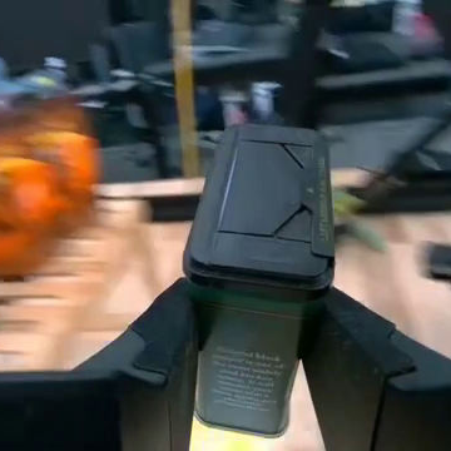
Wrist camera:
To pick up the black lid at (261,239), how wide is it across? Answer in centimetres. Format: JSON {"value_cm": 3.0}
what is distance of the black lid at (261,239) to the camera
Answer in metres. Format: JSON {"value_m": 0.085}
